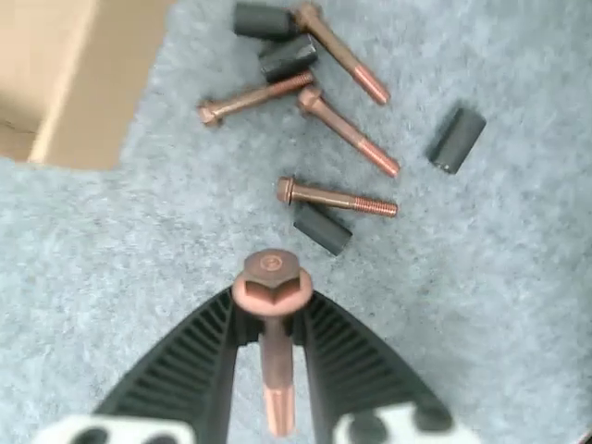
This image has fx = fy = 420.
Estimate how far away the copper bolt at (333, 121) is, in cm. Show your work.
True span ≈ 7.4 cm
Edges: (301, 91), (392, 176)
Apparent span = √((392 - 301)² + (176 - 91)²) = 125 px
Depth = focal length · true span / apparent span = 420 · 7.4 / 125 = 24.9 cm
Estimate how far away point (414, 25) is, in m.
0.25
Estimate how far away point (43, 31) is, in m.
0.29
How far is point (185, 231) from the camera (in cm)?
28.4
